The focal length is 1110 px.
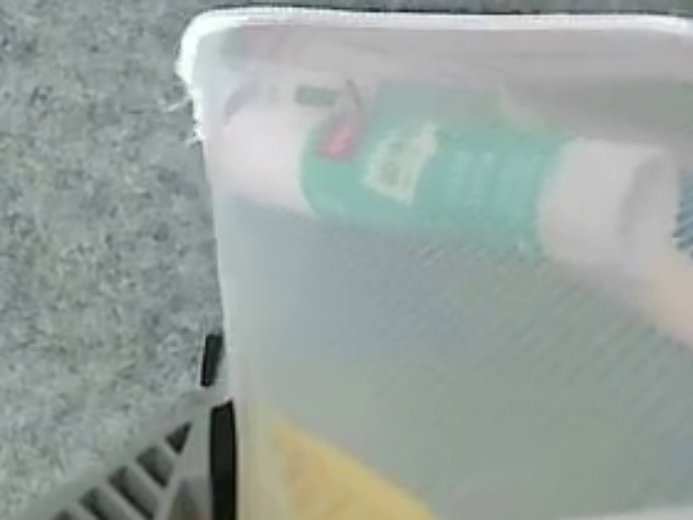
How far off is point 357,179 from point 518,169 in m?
0.028

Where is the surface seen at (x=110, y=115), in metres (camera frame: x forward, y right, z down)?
(0.246, -0.052, -0.032)

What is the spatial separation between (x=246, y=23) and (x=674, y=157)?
0.329 ft

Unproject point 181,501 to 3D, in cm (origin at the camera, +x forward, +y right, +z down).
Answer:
(9.4, -1.4, 2.0)

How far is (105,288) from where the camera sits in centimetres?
24.9

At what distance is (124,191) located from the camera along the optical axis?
0.814ft

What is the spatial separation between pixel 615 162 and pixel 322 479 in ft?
0.383

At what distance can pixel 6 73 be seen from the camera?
24.2 cm

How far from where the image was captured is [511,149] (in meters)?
0.190

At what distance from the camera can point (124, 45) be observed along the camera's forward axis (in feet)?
0.806

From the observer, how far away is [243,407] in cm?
10.8

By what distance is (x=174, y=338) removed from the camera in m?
0.252

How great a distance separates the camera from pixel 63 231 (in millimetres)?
246

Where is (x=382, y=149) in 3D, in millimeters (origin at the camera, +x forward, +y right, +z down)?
(185, 6, -18)

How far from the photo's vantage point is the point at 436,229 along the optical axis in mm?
180

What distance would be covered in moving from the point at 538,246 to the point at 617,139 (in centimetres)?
3.0
